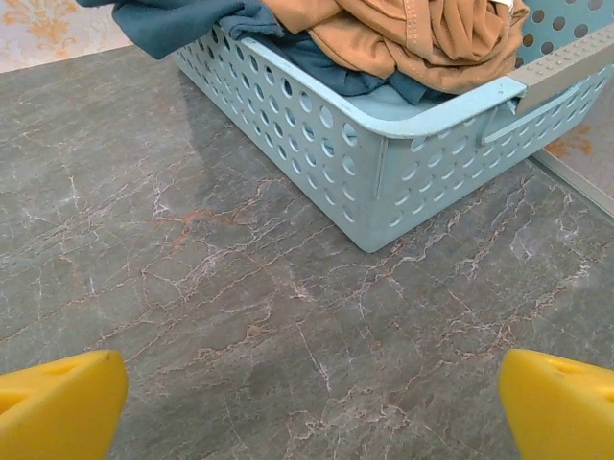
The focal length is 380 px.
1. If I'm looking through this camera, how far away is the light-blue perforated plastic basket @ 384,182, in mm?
148 mm.
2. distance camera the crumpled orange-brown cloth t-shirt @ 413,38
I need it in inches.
8.0 in.
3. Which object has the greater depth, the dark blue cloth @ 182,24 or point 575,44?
The dark blue cloth @ 182,24.
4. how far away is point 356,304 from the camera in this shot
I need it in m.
0.176 m.
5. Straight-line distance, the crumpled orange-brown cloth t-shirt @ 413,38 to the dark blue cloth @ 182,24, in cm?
12.1 cm.
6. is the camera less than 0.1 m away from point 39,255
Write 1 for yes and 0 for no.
0
